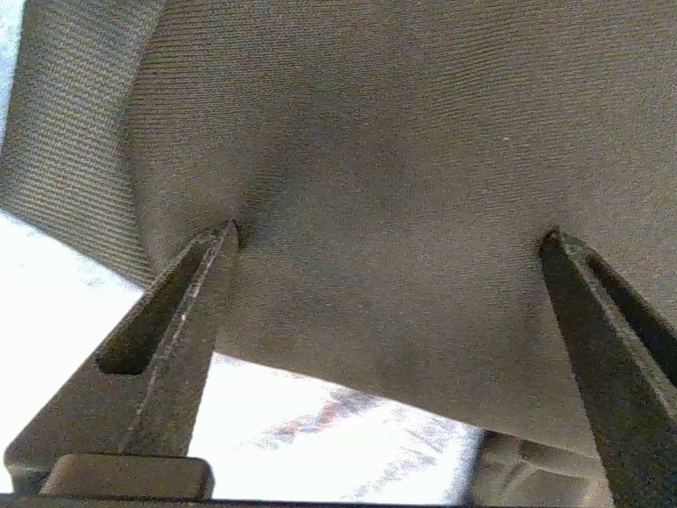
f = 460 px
Give me the depth of the cloth @ (431, 140).
(A) 122 mm
(B) 198 mm
Answer: A
Point (659, 178) or point (112, 453), which one's closer?
(A) point (659, 178)
(B) point (112, 453)
Answer: B
How long would a straight line from the cloth @ (431, 140) to point (518, 41) be?
(A) 99 mm
(B) 19 mm
(C) 58 mm
(D) 33 mm
Answer: D
Camera-to-point (518, 41) range?
(A) 117 mm
(B) 70 mm
(C) 331 mm
(D) 197 mm
Answer: A
So how far away from us is point (445, 147) in this picture?
(A) 122 mm
(B) 67 mm
Answer: A
Pick the nearer of point (653, 387) and point (465, 429).
(A) point (653, 387)
(B) point (465, 429)
Answer: A
